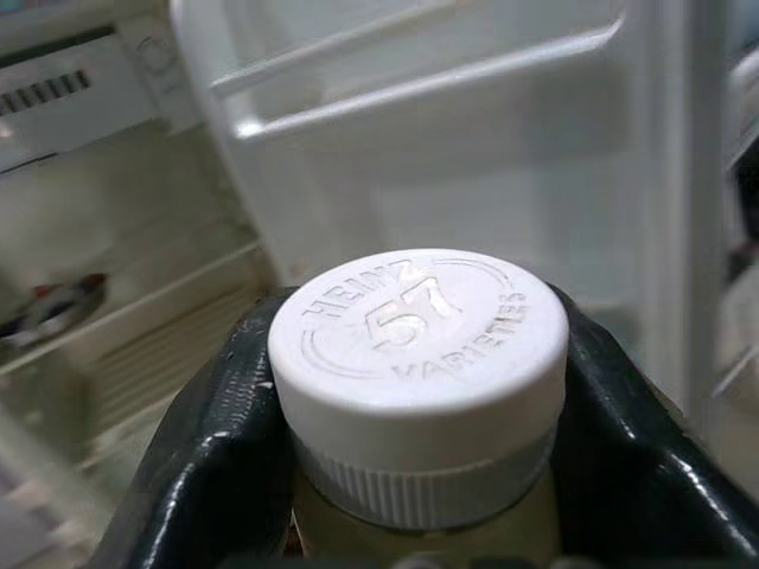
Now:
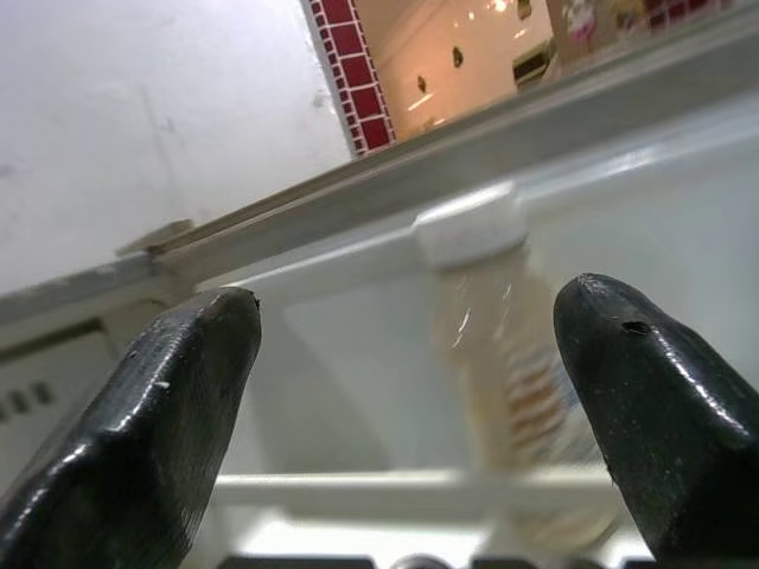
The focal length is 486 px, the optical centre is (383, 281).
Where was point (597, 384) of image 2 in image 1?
on the gripper
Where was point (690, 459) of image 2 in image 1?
on the gripper
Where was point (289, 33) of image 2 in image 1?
out of view
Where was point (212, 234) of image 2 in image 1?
out of view
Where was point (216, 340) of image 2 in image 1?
on the gripper
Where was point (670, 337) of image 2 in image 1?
on the gripper
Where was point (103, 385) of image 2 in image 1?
on the gripper
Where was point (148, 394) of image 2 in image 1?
on the gripper
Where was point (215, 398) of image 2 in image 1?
on the gripper
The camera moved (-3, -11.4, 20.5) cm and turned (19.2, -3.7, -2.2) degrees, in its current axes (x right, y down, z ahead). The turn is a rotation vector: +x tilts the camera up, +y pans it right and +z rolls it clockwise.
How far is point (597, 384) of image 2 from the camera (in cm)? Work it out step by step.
Same point in image 1: it moves with the camera, so can't triangulate
Depth by eye ≈ 8.4 cm
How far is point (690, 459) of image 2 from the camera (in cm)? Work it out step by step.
Same point in image 1: it moves with the camera, so can't triangulate
Depth by eye ≈ 6.2 cm
